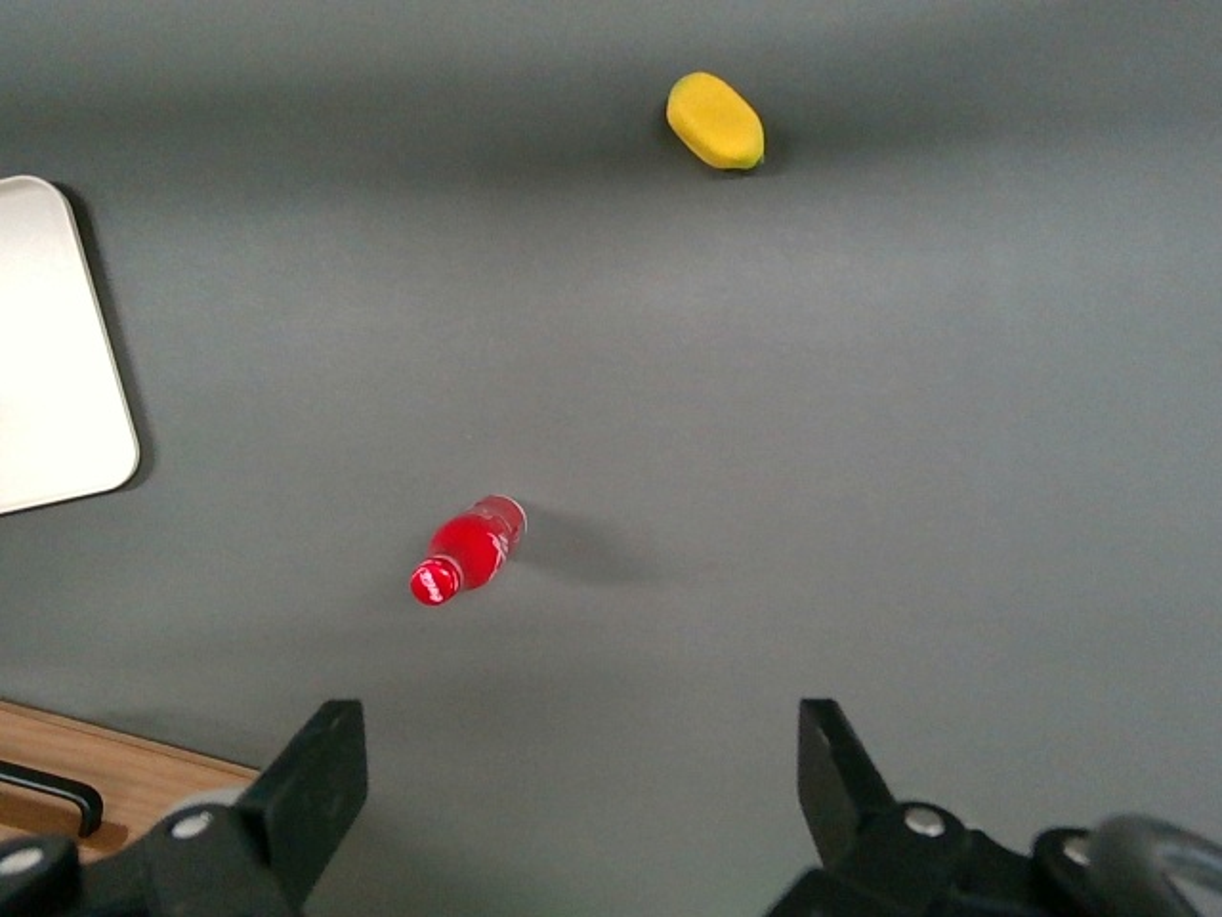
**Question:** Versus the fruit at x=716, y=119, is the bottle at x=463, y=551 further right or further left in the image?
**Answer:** Left.

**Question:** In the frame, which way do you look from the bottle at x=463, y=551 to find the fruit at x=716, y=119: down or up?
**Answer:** Up.

